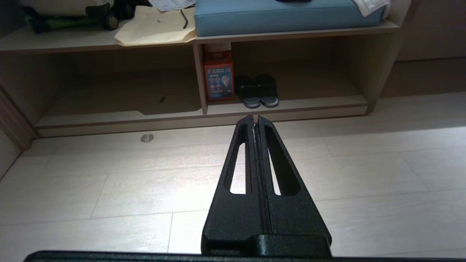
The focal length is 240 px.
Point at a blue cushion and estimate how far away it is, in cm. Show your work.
Position in the image: (224, 16)
Opposite edges: (194, 18), (380, 18)
Apparent span = 380 - 194 = 186 px
Actual span: about 70.3 cm
Depth = focal length * actual span / apparent span = 240 * 70.3 / 186 = 90.7 cm
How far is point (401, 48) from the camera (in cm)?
150.7
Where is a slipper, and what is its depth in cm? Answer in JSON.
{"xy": [246, 89], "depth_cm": 118.8}
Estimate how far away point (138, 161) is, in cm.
100.1
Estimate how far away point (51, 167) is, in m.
0.987
